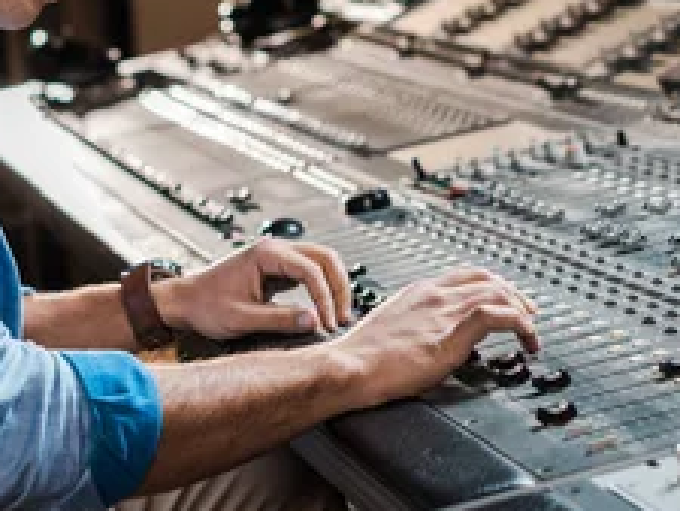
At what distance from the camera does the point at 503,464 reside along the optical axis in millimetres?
1602

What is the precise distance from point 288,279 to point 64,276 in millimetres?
2275

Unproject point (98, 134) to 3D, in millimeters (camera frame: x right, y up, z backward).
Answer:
(-430, 215, -3529)

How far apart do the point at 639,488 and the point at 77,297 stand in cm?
99

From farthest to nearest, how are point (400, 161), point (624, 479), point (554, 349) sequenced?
point (400, 161) → point (554, 349) → point (624, 479)

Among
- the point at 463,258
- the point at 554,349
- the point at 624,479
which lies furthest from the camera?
the point at 463,258

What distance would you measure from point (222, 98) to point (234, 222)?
3.35 feet

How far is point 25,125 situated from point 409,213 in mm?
1332

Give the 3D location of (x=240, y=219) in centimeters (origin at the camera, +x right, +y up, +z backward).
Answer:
(-14, 5, -272)

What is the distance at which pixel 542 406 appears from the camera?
172 centimetres

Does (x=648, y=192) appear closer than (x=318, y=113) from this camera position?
Yes

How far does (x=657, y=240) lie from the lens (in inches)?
88.6

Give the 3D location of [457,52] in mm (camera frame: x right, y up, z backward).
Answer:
(219, 377, -3714)

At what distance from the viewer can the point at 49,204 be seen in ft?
10.0

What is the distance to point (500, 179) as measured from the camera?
2.72 m

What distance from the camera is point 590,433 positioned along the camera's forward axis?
165 cm

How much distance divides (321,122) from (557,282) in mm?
1233

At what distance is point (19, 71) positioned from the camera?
5736 mm

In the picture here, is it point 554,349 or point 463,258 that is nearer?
point 554,349

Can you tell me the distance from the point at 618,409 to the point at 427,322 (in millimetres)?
234

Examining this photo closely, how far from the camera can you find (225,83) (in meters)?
3.84

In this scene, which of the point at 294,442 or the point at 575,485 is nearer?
the point at 575,485

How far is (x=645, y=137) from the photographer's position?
284 centimetres
